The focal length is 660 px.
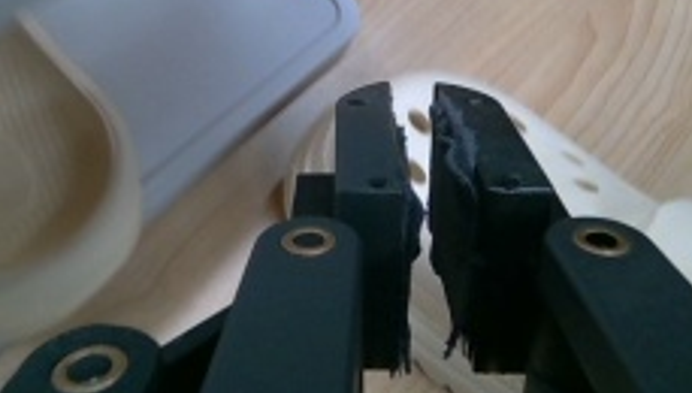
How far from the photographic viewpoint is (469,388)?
0.853 feet

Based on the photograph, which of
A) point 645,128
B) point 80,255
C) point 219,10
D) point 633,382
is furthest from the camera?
point 645,128

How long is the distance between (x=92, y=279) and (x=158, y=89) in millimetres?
94

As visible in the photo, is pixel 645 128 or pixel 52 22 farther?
pixel 645 128

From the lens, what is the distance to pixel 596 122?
0.34 metres

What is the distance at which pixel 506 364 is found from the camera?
8.7 cm

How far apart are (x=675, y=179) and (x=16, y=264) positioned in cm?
30.4

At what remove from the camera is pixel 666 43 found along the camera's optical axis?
374 millimetres

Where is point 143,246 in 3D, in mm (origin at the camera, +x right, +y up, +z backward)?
(-76, -18, -251)

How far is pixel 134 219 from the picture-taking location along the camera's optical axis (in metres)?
0.21

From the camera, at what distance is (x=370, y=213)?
78mm

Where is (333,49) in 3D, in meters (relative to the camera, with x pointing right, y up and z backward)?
(-0.005, 0.067, -0.294)

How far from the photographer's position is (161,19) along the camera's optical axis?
277mm

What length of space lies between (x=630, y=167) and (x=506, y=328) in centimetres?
28.0

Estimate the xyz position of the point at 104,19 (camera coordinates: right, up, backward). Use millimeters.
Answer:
(-102, 75, -270)

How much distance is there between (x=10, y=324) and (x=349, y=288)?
0.16 meters

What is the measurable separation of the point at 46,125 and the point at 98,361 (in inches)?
6.53

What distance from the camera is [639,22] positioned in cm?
37.5

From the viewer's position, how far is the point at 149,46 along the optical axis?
0.27 metres

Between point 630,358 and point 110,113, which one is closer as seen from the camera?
point 630,358

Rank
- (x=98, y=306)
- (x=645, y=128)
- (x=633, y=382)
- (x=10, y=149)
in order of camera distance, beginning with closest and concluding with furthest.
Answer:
(x=633, y=382) < (x=10, y=149) < (x=98, y=306) < (x=645, y=128)

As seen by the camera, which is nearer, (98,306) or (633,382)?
(633,382)

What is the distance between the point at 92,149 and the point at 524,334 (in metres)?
0.16
